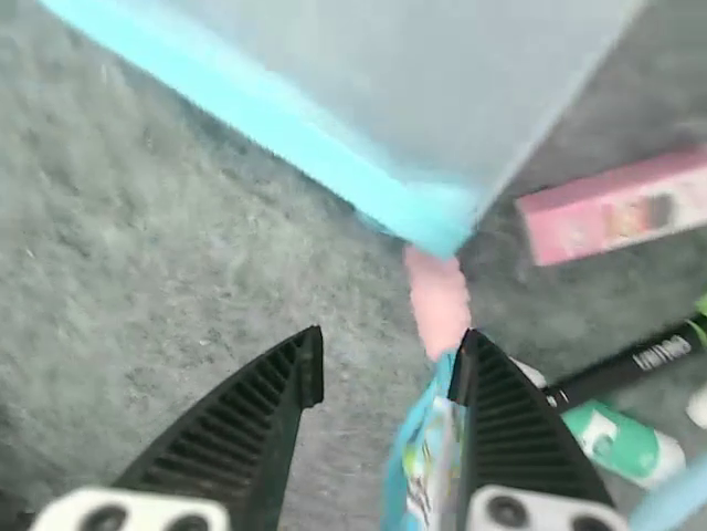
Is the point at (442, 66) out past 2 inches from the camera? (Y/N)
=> Y
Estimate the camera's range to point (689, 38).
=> 5.0 inches
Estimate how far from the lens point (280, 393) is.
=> 4.1 inches
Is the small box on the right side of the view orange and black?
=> No, it's pink and white.
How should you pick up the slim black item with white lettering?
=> Close your jaws gently across its narrow middle and lift it straight up, clear of the items beside it.
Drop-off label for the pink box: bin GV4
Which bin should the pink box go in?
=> Bin GV4
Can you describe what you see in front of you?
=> Your two black ribbed jaws are over a mottled grey surface scattered with small items, including a pink box, a black item with white lettering and a green and white item, with a pale panel edged in light blue above them.
